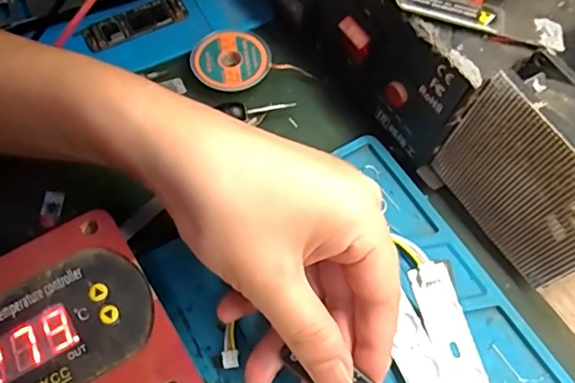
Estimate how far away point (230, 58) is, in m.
0.317
